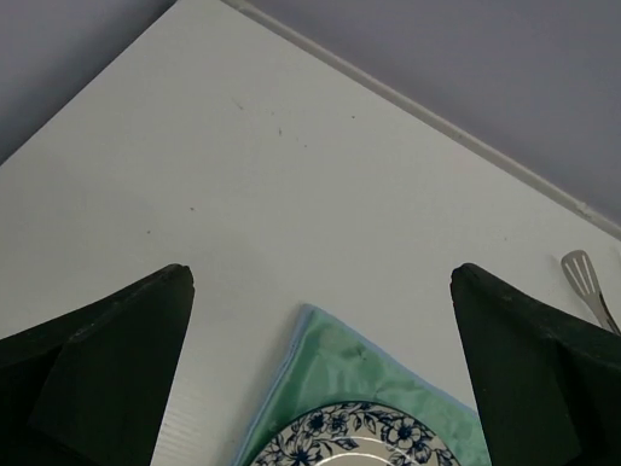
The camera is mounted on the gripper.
Query: Give the lateral move that would center the gripper on the patterned plate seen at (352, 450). Use centimeters.
Result: right by 1.5 centimeters
Query: What forward distance along the approach axis separates the fingertips from the patterned plate? Use centimeters.
Result: 1.2 centimeters
